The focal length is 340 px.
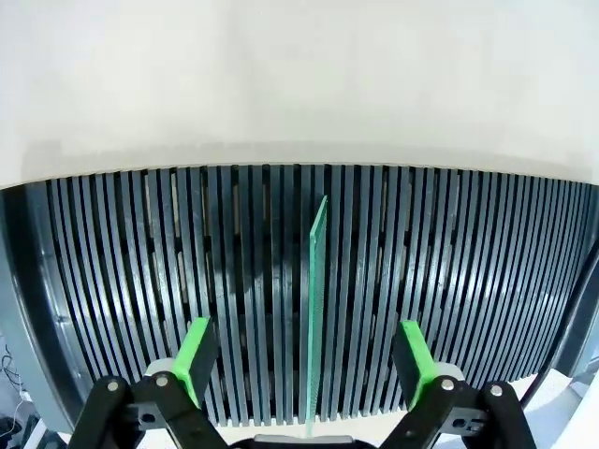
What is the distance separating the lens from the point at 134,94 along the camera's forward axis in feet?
0.548

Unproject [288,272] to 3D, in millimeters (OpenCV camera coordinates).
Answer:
(-5, 21, 183)

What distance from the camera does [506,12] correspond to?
0.563ft

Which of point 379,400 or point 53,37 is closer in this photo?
point 53,37

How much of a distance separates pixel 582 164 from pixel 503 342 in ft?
0.561

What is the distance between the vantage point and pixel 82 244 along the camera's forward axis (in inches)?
6.46

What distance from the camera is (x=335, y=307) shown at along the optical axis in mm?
192

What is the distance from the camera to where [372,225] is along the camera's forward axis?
0.182 metres

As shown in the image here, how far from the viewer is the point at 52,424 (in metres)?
0.169

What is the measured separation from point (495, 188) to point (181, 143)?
0.630 ft

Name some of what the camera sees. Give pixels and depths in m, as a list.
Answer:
- rack [141,282]: 0.175 m

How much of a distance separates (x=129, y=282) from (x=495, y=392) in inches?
7.32

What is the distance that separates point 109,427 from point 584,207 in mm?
319

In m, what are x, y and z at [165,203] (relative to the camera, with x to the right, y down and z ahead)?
(-0.069, -0.016, 0.165)

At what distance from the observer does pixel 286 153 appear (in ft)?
0.614

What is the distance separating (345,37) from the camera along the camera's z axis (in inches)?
6.75

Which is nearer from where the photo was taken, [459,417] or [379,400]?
[459,417]

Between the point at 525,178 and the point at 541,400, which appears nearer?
the point at 525,178
